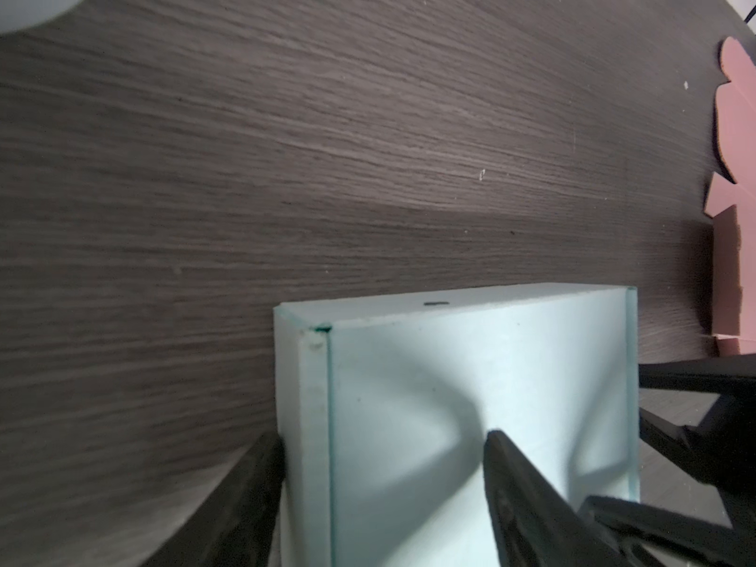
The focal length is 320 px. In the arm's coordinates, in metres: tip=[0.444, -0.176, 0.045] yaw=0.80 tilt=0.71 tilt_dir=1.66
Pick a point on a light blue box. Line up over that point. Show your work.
Light blue box: at (405, 373)
Going straight down, the gripper lands at: (378, 453)
Error right in the image: about 0.003 m
Error up in the image: about 0.024 m
Image right, in the arm's axes = (cos(yaw), sin(yaw)) = (cos(0.80), sin(0.80)) = (0.697, 0.717)
Image up, in the arm's axes = (-sin(yaw), cos(yaw)) = (-0.717, 0.697)
Move = error right * image right + error up * image up = 0.003 * (0.697, 0.717) + 0.024 * (-0.717, 0.697) = (-0.015, 0.019) m
Target = tip + move = (0.444, -0.176) + (-0.015, 0.019) = (0.429, -0.157) m
Distance to move = sqrt((-0.015)^2 + 0.019^2) = 0.024 m
Already lined up (within 0.02 m)? 0.024 >= 0.02, so no
